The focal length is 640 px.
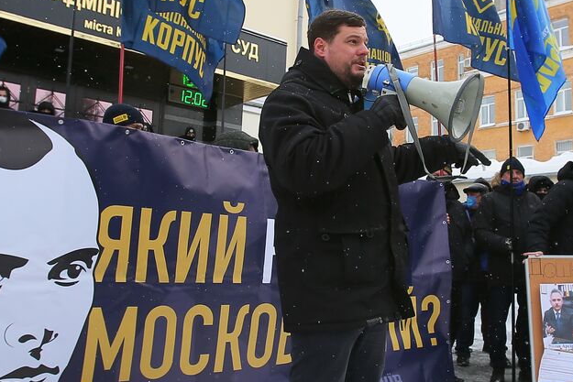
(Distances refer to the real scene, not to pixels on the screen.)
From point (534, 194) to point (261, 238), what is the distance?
378cm

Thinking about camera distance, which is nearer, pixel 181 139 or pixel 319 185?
pixel 319 185

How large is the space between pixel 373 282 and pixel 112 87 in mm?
9699

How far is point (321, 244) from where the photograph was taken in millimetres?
2215

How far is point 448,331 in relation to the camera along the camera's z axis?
453cm

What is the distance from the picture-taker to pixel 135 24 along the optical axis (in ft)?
15.8

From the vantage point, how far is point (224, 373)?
3.47 m

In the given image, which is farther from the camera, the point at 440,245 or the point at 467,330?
the point at 467,330

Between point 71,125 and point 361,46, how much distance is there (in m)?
1.54

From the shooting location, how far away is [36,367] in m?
2.94

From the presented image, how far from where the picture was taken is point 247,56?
36.5 ft

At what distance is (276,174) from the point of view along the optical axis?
2.19 m

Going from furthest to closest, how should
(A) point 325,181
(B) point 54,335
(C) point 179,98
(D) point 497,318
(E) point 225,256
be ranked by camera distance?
(C) point 179,98
(D) point 497,318
(E) point 225,256
(B) point 54,335
(A) point 325,181

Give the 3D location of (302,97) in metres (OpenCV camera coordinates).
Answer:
(0.06, -0.34, 2.26)

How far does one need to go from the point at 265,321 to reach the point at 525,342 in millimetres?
2780

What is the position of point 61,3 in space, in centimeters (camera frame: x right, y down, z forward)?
(-311, -265, 913)

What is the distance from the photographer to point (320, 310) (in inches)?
85.1

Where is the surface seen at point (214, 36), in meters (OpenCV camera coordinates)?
(-0.55, -1.25, 5.11)

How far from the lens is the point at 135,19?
4.81 meters

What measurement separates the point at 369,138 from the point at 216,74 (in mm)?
9755

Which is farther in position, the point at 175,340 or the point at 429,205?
the point at 429,205

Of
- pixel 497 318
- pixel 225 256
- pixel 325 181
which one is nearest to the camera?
pixel 325 181

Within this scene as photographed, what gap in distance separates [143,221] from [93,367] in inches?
28.8
